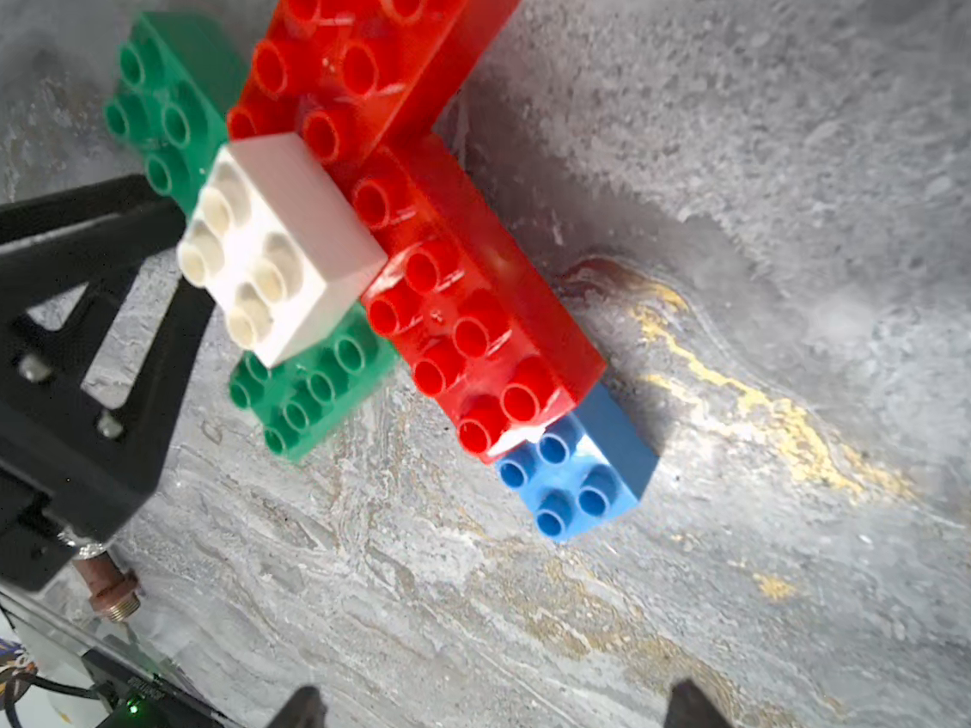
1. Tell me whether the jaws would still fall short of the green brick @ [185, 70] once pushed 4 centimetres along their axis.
yes
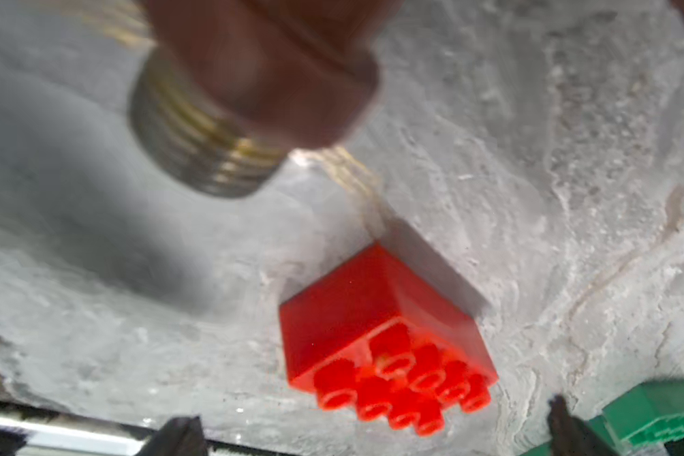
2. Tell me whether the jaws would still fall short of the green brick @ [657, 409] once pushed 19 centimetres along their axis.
no
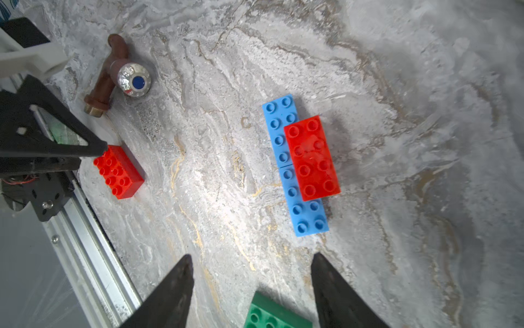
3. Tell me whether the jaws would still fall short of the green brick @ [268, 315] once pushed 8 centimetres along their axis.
no
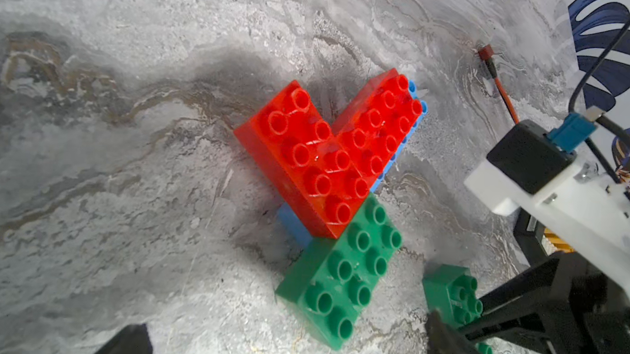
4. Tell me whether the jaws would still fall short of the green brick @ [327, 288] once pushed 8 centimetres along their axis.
no
